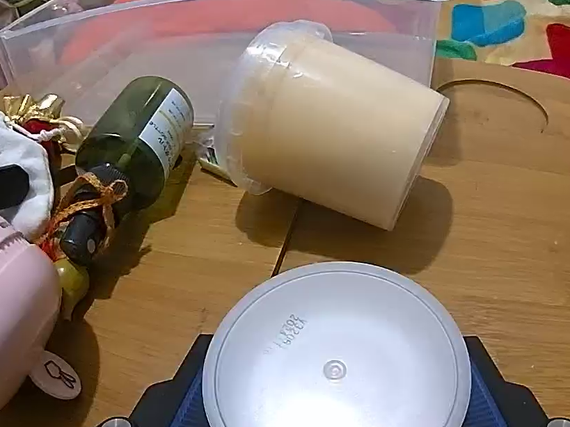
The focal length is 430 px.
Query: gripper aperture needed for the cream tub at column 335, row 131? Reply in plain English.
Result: Close to 6.7 centimetres.
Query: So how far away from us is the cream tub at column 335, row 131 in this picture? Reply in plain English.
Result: Roughly 12.9 centimetres from the viewpoint.
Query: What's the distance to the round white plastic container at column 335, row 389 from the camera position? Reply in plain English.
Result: That's 9.2 centimetres.
